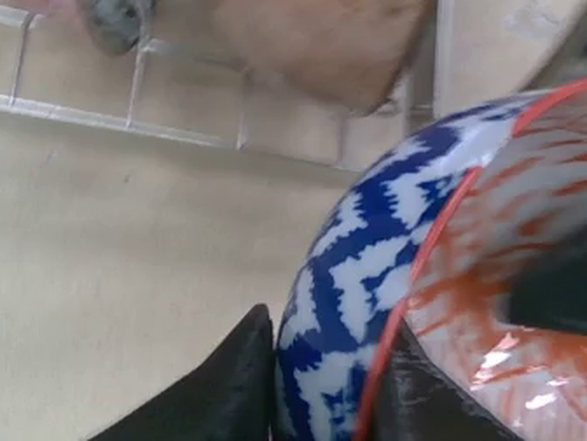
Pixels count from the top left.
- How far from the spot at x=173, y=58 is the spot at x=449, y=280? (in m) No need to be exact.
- 0.19 m
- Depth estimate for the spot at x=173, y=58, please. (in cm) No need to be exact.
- 31 cm
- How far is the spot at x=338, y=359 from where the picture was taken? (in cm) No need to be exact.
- 10 cm
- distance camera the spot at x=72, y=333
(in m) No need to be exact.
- 0.29 m
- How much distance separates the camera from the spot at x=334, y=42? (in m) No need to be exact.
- 0.20 m
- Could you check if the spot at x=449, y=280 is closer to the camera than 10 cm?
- No
